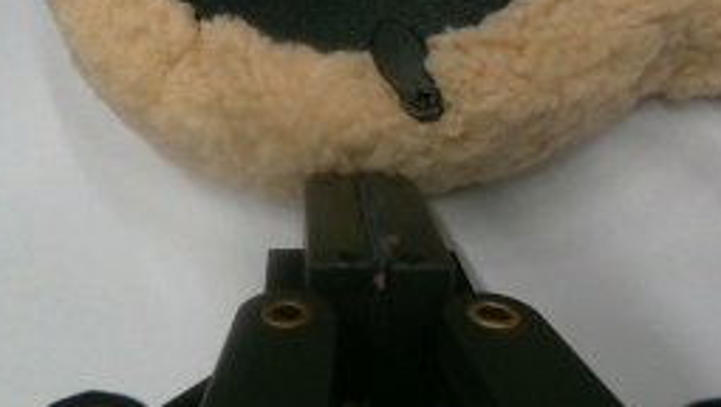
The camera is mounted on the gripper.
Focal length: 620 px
**Question:** Which is closer to where the photo was taken from, the point at (315, 159) or the point at (97, 170)?
**Answer:** the point at (315, 159)

**Question:** camera to the point at (38, 295) distance pls
In cm, please.
**Answer:** about 12.8 centimeters

**Question:** What is the depth value of the point at (507, 83), in cm?
**Answer:** about 10.5 centimeters

**Question:** How far into the scene is the point at (86, 46), counting from the camera, in cm?
**Answer:** about 12.0 centimeters

**Question:** For this image, determine the depth of the point at (561, 122). In cm, please.
**Answer:** about 11.5 centimeters

**Question:** Estimate the true distance between the point at (315, 159) and the point at (561, 122). In cm, please.
**Answer:** about 4.5 centimeters

**Question:** Depth to the point at (510, 40), please. In cm, please.
**Answer:** about 11.1 centimeters

